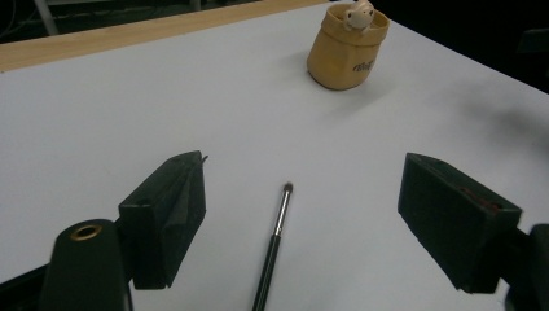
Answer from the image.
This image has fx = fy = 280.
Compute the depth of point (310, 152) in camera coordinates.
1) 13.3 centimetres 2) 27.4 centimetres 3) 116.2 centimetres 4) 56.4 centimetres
2)
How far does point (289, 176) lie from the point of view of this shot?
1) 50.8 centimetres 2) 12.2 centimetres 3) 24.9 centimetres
3)
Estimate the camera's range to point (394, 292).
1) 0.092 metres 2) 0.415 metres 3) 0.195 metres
3)
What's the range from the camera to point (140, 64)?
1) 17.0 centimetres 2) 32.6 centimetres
2)
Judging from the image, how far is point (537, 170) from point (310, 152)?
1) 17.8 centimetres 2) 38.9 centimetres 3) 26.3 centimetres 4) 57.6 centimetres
3)
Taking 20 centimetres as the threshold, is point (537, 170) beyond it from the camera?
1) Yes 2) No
1)
